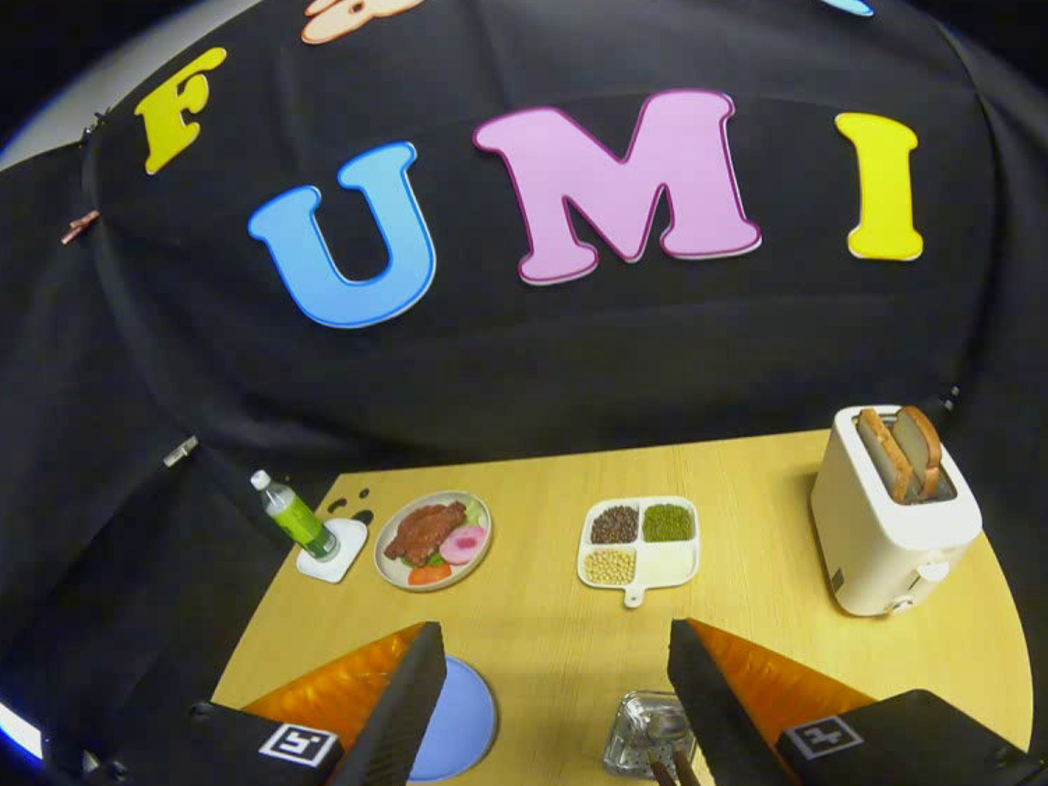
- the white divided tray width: 0.16 meters
